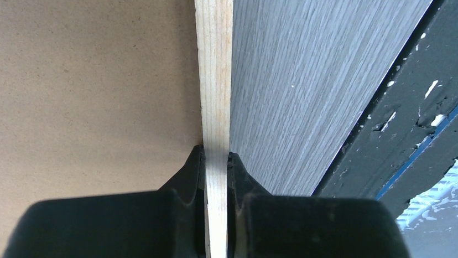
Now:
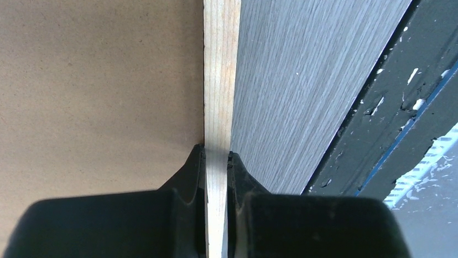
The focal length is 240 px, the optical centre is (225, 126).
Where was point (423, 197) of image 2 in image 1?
[442, 217]
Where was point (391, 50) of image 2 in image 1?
[405, 60]
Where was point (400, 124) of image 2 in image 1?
[415, 142]
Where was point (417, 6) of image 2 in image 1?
[438, 9]
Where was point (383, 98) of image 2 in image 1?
[394, 113]
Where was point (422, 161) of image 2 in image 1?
[442, 181]
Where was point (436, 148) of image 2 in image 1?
out of view
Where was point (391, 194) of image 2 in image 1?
[404, 214]
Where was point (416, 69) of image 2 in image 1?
[436, 81]
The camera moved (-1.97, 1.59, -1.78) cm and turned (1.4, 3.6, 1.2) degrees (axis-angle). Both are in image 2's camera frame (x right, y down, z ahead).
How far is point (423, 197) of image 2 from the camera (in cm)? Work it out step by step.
In image 1: (442, 217)
Lens distortion: small
Corrected for the turn = (442, 217) rotated by (-1.4, -3.6, -1.2) degrees = (420, 215)
Parallax in y = 215 - 197 = 18 px
Pixels from centre = 215 - 126 = 89 px
Depth = (focal length * move down - pixels from centre * move ahead) / parallax = (240 * 1.59 - 89 * (-1.78)) / 18 = (381.6 - (-158.42)) / 18 = 540.02 / 18 = 30.0 cm
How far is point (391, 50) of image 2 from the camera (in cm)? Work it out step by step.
In image 1: (405, 60)
Lens distortion: small
Corrected for the turn = (405, 60) rotated by (-1.4, -3.6, -1.2) degrees = (380, 66)
Parallax in y = 66 - 50 = 16 px
Pixels from centre = 66 - 126 = -60 px
Depth = (focal length * move down - pixels from centre * move ahead) / parallax = (240 * 1.59 - (-60) * (-1.78)) / 16 = (381.6 - 106.8) / 16 = 274.8 / 16 = 17.2 cm
